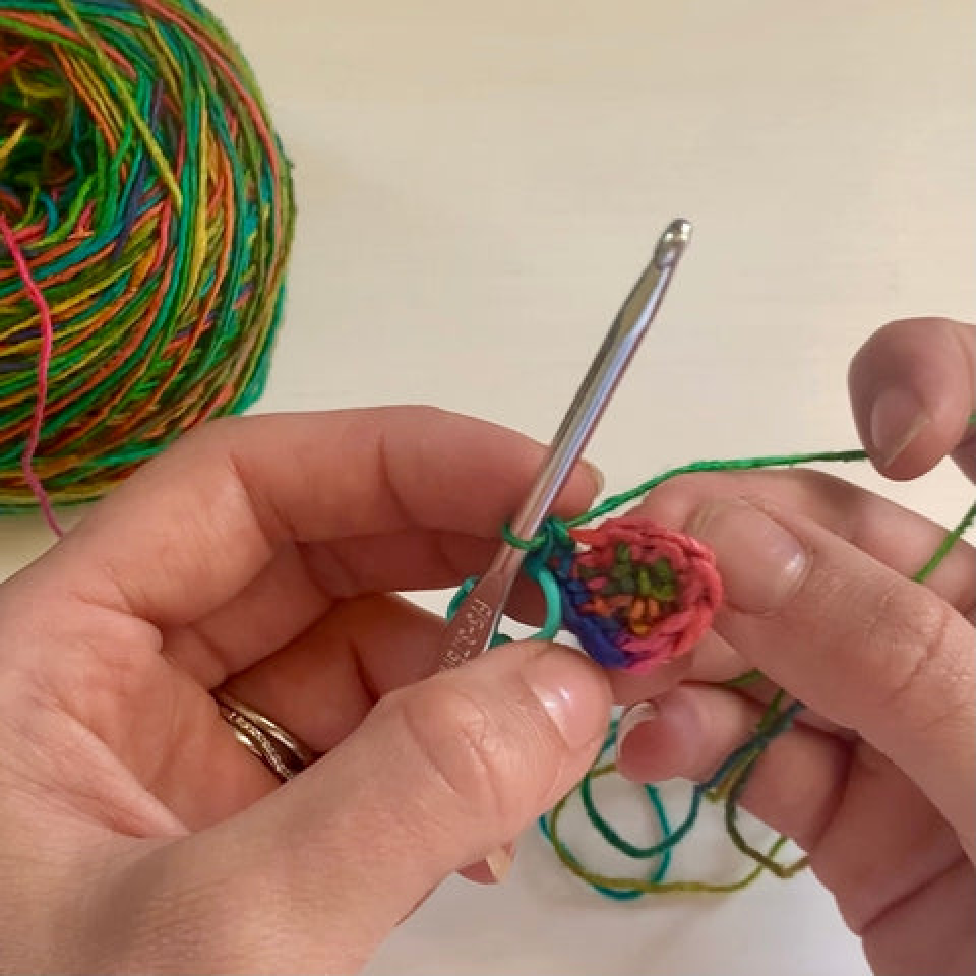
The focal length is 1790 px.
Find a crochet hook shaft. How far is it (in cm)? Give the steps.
Pixel: (566, 452)
Edge pixels: (448, 667), (684, 220)
Span in the image = sqrt((684 - 448)^2 + (667 - 220)^2) = 505 px
Physical span: about 6.8 cm
Distance from the camera = focal length * physical span / span in the image = 1790 * 6.8 / 505 = 24.1 cm
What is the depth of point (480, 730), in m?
0.232
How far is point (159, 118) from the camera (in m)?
0.330
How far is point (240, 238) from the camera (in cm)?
33.4
